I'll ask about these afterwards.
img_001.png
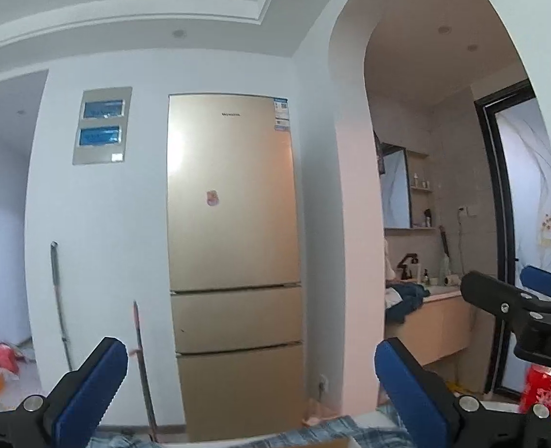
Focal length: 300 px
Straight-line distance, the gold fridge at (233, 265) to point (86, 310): 0.97 m.
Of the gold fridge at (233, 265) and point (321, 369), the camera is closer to the gold fridge at (233, 265).
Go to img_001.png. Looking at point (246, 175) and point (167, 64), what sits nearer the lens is point (246, 175).
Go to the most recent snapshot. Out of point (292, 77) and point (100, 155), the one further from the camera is point (292, 77).
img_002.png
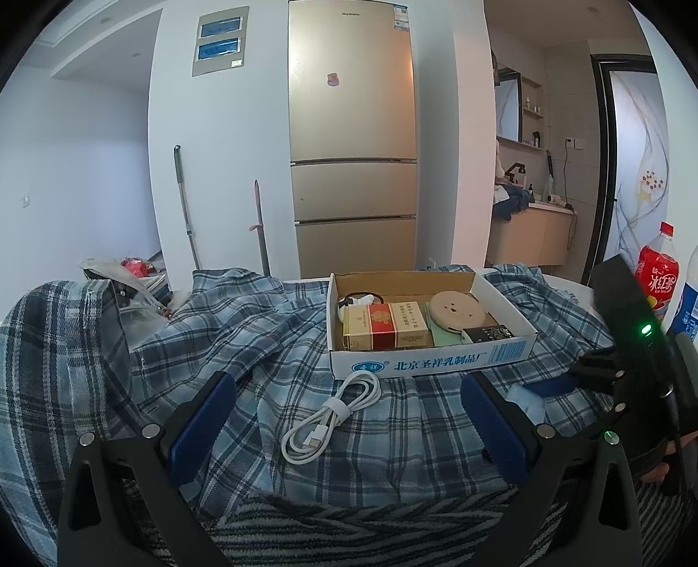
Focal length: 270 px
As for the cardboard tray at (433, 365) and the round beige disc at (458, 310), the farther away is the round beige disc.
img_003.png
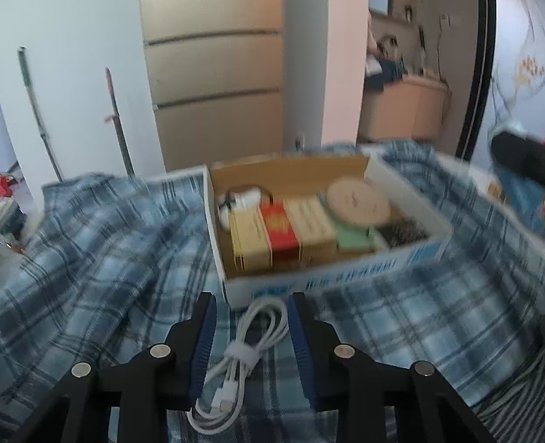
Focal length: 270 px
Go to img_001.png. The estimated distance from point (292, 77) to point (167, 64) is 0.85 m.
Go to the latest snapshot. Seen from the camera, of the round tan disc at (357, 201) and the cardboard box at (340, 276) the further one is the round tan disc.
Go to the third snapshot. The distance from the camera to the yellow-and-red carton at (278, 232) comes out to 0.23 m.
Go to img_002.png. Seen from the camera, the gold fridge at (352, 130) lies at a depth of 0.96 m.
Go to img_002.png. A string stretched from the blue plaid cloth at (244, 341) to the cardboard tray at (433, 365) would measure 0.21 m.
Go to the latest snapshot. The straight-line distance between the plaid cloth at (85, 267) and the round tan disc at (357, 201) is 0.30 m.
